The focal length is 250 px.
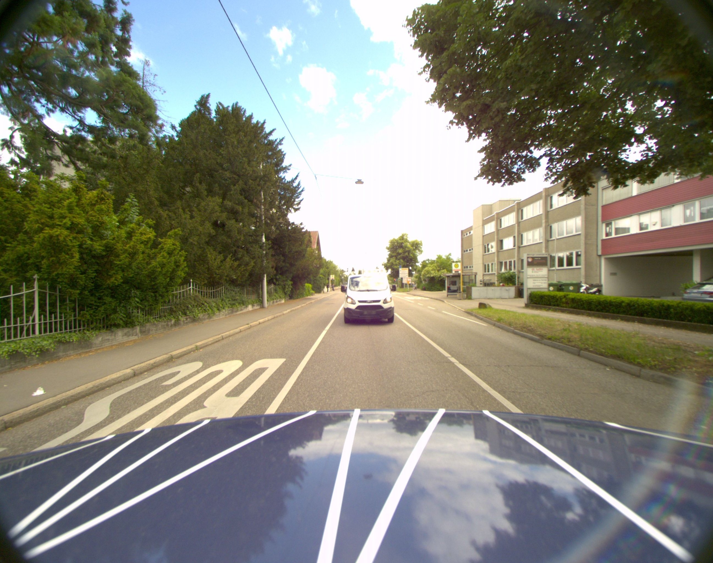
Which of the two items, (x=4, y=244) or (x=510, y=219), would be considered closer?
(x=4, y=244)

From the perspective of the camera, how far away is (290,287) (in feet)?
69.9

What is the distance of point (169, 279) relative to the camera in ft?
25.7

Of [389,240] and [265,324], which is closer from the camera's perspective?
[265,324]

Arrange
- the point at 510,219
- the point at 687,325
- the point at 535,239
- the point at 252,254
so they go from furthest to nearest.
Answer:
1. the point at 510,219
2. the point at 535,239
3. the point at 252,254
4. the point at 687,325

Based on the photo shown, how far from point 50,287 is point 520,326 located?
12.5m

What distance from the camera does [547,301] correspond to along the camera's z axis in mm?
13273

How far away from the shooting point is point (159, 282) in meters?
7.25

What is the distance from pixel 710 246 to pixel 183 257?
28775 mm

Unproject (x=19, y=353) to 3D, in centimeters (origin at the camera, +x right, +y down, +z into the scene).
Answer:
(-612, 125, 452)

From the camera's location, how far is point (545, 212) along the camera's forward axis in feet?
91.2

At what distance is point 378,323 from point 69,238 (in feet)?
30.3

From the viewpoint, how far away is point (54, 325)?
526 cm

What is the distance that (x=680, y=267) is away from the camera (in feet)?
73.3

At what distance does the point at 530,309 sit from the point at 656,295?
18644mm

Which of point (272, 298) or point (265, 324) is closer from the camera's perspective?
point (265, 324)

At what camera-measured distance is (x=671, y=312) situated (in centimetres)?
804

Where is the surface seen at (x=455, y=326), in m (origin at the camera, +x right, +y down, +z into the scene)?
(3.98, 1.74, 10.18)

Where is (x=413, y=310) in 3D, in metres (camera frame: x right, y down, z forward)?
(3.56, 1.70, 16.11)

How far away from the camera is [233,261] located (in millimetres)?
12991

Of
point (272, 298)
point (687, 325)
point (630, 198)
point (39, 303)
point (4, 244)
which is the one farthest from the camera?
point (630, 198)

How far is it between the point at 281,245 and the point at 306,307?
5.09 m

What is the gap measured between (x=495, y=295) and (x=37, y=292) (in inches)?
999
